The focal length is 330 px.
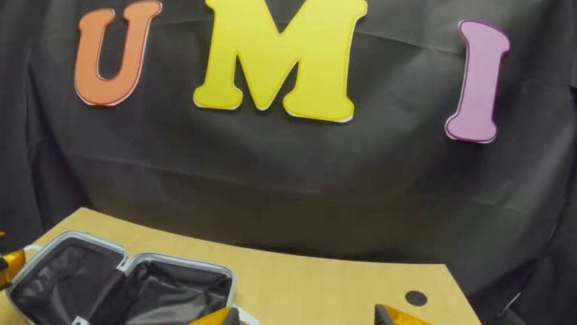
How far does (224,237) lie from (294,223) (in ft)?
0.626

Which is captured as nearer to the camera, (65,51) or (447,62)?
(447,62)

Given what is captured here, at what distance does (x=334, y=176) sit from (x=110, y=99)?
0.628m

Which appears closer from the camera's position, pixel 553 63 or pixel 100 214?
pixel 553 63

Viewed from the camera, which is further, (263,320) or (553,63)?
(553,63)

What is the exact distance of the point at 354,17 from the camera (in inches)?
23.35

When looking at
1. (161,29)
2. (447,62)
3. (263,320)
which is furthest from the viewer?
(161,29)

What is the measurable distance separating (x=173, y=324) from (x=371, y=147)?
0.553 metres

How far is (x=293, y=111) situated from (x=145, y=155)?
40.1 cm

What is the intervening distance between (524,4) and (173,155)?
3.295 feet

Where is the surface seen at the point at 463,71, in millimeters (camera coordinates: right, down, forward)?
(379, -231, 587)

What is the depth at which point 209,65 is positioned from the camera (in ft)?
2.150

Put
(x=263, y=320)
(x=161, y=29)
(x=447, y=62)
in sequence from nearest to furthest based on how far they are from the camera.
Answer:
(x=263, y=320) < (x=447, y=62) < (x=161, y=29)

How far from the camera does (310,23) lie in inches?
23.90

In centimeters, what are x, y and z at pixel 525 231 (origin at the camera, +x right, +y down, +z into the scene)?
(70.1, 22.9, 72.0)

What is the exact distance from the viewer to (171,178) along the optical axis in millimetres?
746

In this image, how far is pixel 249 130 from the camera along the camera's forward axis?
677mm

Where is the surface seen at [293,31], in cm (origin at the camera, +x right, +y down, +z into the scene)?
(0.6, -31.6, 61.6)

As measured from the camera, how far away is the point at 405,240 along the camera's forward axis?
738mm

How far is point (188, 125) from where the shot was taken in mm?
703

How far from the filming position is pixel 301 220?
73.4 centimetres

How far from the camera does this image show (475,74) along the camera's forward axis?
1.921 ft

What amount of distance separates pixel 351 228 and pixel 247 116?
38.5 centimetres
